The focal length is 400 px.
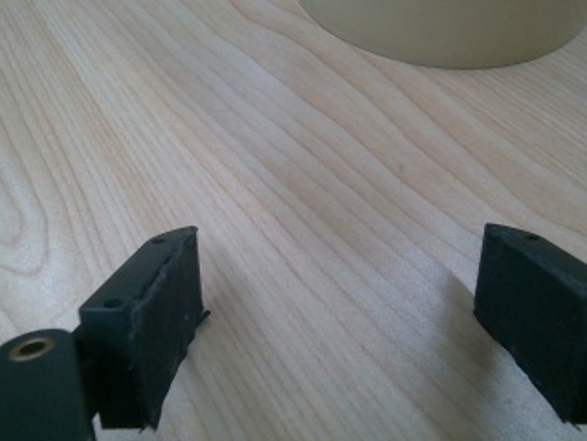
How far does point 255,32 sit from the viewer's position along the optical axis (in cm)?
16.1

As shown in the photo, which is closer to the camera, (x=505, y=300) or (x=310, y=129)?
(x=505, y=300)

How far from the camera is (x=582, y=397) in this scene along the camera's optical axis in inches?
2.31

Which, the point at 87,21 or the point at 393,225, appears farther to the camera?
the point at 87,21

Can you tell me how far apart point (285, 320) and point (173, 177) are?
0.06 metres

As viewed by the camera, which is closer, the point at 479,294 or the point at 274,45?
the point at 479,294

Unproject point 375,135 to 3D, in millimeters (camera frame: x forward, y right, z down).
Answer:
(132, 27, -28)

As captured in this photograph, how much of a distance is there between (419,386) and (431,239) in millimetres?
40

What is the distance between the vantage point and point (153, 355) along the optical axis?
0.07m

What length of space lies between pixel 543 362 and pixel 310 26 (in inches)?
5.71

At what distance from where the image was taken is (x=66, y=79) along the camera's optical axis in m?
0.15

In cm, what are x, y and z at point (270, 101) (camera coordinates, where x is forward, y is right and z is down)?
(14.1, -0.8, -4.2)

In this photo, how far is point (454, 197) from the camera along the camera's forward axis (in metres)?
0.12

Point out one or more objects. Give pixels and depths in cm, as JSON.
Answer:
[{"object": "beige pot", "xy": [446, 28], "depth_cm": 13.7}]

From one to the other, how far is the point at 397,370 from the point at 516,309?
0.111 feet

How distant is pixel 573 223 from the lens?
0.11 m

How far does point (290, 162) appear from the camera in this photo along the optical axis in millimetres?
128

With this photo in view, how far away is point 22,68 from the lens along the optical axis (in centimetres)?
15.4
